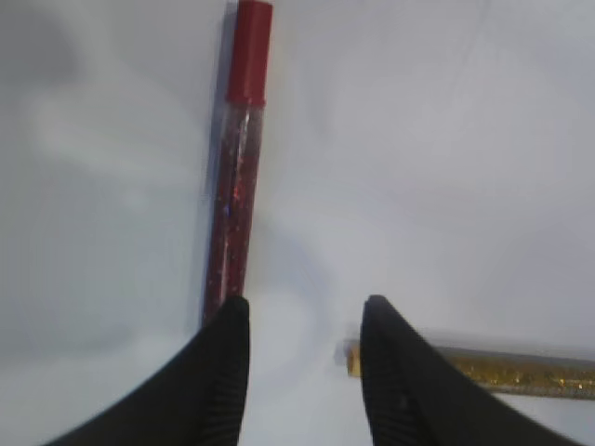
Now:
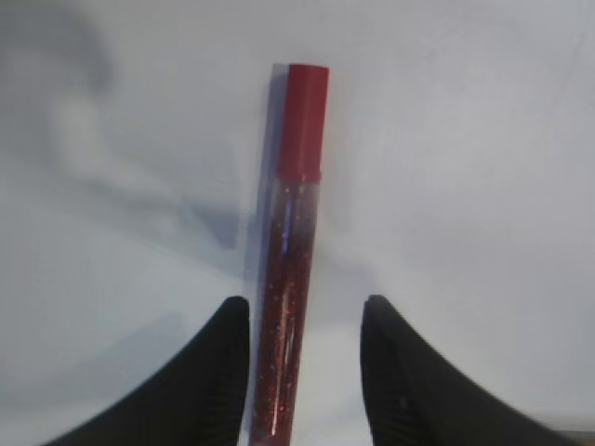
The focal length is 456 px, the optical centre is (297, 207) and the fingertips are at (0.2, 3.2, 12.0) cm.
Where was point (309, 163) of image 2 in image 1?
[254, 88]
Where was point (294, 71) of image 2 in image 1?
[243, 6]
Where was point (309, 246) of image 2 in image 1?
[254, 165]
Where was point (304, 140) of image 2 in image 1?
[250, 67]
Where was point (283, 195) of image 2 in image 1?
[232, 118]
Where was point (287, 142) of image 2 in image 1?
[236, 69]
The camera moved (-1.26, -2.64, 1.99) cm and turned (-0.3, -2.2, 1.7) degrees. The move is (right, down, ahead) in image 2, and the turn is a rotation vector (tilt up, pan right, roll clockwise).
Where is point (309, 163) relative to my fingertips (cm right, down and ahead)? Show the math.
Same point in image 1: (254, 88)
Lens distortion: small
Corrected for the turn = (254, 88) rotated by (0.3, 2.2, -1.7) degrees = (268, 87)
Parallax in y = 87 - 163 = -76 px
Pixels from centre = 87 - 207 = -120 px
Depth = (focal length * move down - pixels from centre * move ahead) / parallax = (456 * (-2.64) - (-120) * 1.99) / (-76) = (-1203.84 - (-238.8)) / (-76) = -965.04 / (-76) = 12.7 cm
Right of the camera = (x - centre x) * depth / focal length = (309 - 297) * 12.7 / 456 = 0.3 cm
Down from the camera = (y - centre y) * depth / focal length = (163 - 207) * 12.7 / 456 = -1.2 cm
Offset = (right, down, depth) - fingertips = (0.3, -1.2, 12.7) - (0.2, 3.2, 12.0) = (0.1, -4.4, 0.7) cm
Would closing now pinch that exact spot? no
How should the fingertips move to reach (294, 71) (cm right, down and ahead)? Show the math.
Same point in image 1: (243, 6)
Lens distortion: small
Corrected for the turn = (243, 6) rotated by (0.3, 2.2, -1.7) degrees = (255, 5)
Parallax in y = 5 - 71 = -66 px
Pixels from centre = 5 - 207 = -202 px
Depth = (focal length * move down - pixels from centre * move ahead) / parallax = (456 * (-2.64) - (-202) * 1.99) / (-66) = (-1203.84 - (-401.98)) / (-66) = -801.86 / (-66) = 12.1 cm
Right of the camera = (x - centre x) * depth / focal length = (294 - 297) * 12.1 / 456 = -0.1 cm
Down from the camera = (y - centre y) * depth / focal length = (71 - 207) * 12.1 / 456 = -3.6 cm
Offset = (right, down, depth) - fingertips = (-0.1, -3.6, 12.1) - (0.2, 3.2, 12.0) = (-0.3, -6.8, 0.1) cm
Would closing now pinch that exact spot? no
